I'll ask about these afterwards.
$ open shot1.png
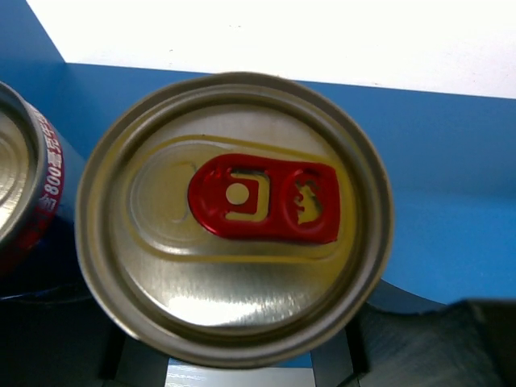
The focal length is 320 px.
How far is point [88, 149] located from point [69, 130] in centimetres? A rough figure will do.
2 centimetres.
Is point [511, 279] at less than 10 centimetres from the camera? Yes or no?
No.
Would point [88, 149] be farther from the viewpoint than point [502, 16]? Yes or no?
No.
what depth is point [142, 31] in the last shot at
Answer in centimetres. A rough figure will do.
26 centimetres.
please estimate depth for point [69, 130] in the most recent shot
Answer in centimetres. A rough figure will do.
21 centimetres.
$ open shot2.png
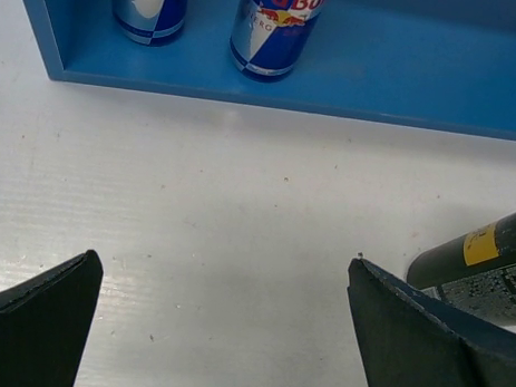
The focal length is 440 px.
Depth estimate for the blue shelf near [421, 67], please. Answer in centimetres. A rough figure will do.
38 centimetres.
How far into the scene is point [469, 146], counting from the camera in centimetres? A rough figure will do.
37 centimetres.
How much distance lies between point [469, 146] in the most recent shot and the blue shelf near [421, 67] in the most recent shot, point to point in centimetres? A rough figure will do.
8 centimetres.
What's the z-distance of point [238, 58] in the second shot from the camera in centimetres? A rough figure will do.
32 centimetres.
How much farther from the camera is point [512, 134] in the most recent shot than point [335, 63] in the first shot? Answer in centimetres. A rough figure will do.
11 centimetres.
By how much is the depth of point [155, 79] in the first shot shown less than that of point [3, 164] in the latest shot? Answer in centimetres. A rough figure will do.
4 centimetres.
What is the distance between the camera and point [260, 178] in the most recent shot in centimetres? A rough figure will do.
31 centimetres.
